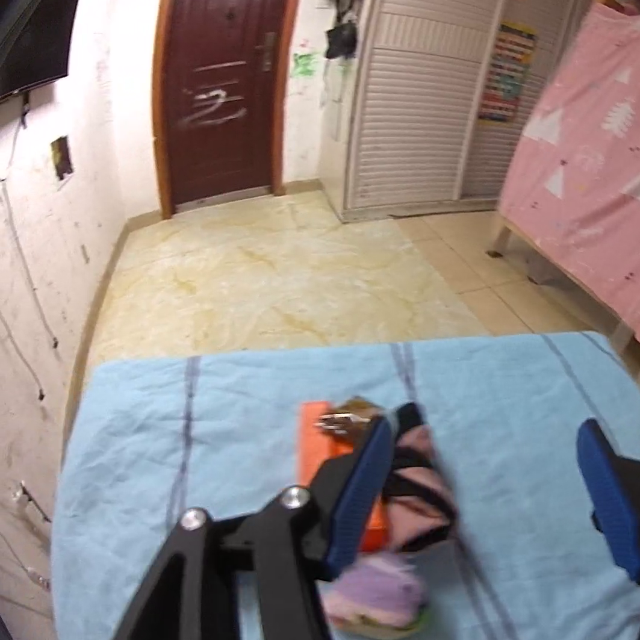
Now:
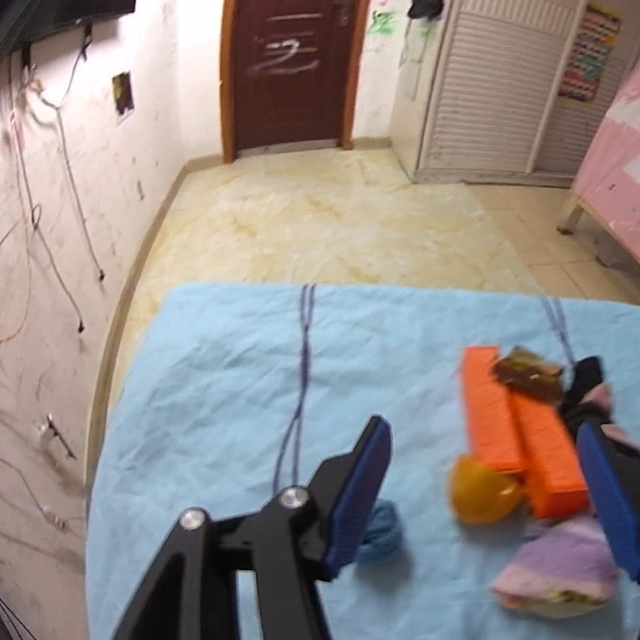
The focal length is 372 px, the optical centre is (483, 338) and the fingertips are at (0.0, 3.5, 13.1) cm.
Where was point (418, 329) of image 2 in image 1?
[275, 389]
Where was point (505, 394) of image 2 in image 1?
[329, 444]
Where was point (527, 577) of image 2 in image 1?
[338, 601]
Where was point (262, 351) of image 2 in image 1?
[157, 418]
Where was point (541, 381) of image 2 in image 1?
[358, 430]
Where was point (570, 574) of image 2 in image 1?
[363, 601]
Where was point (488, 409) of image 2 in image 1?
[312, 458]
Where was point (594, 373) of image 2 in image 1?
[414, 417]
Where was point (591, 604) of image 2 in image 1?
[391, 629]
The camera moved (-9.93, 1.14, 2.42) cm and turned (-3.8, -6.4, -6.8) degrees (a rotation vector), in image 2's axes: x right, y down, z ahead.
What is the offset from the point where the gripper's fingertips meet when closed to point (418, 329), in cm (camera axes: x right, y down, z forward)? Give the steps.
Same point in image 1: (275, 389)
Lens distortion: too large to triangulate
Depth ≈ 27.3 cm
Right of the camera = (x - centre x) × depth / focal length = (418 - 483) × 27.3 / 372 = -4.8 cm
Down from the camera = (y - centre y) × depth / focal length = (329 - 338) × 27.3 / 372 = -0.7 cm
Offset = (right, down, depth) - fingertips = (-4.8, -0.7, 27.3) - (0.0, 3.5, 13.1) = (-4.8, -4.2, 14.2) cm
Is that point where the fingertips would close? no
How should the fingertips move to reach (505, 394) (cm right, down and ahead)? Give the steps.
Same point in image 1: (329, 444)
Lens distortion: too large to triangulate
Depth ≈ 22.2 cm
Right of the camera = (x - centre x) × depth / focal length = (505 - 483) × 22.2 / 372 = 1.3 cm
Down from the camera = (y - centre y) × depth / focal length = (394 - 338) × 22.2 / 372 = 3.3 cm
Offset = (right, down, depth) - fingertips = (1.3, 3.3, 22.2) - (0.0, 3.5, 13.1) = (1.3, -0.2, 9.1) cm
Is that point where the fingertips would close? no
